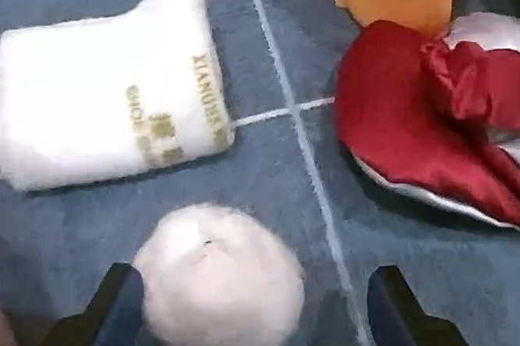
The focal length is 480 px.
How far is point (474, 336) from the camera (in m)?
0.13
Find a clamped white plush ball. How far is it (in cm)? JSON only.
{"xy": [224, 294], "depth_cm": 11.2}
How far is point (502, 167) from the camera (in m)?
0.12
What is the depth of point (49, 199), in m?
0.16
